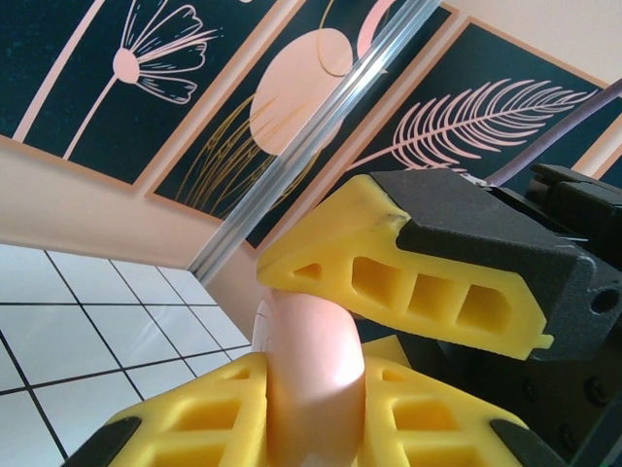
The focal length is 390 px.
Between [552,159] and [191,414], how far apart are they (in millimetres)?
732

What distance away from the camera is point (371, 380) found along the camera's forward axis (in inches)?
2.91

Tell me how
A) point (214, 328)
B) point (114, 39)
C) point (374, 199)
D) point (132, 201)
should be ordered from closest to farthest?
point (374, 199), point (114, 39), point (132, 201), point (214, 328)

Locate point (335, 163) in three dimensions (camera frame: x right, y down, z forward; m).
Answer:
(0.054, -0.144, 0.774)

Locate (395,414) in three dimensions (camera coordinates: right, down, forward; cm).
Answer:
(1.5, 3.2, 6.8)

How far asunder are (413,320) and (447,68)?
0.764m

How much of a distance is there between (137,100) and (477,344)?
509 mm

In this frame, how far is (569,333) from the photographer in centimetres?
8.0

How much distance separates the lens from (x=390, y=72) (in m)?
0.766

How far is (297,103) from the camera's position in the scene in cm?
71.5

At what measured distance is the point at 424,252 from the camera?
0.260ft

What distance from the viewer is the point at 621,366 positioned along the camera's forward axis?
0.083 meters

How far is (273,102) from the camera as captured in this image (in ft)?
2.181

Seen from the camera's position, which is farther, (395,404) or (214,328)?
(214,328)

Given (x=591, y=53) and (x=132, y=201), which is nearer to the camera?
(x=132, y=201)

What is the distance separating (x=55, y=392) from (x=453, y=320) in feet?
1.221

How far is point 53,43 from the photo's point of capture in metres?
0.378

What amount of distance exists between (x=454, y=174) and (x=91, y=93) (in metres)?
0.457

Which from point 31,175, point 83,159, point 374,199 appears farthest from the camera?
point 83,159

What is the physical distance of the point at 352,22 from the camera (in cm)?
67.4

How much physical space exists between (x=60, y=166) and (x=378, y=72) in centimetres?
58.8

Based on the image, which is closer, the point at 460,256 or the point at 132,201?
the point at 460,256

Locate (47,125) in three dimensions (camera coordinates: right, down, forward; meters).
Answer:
(-0.291, -0.122, 0.423)
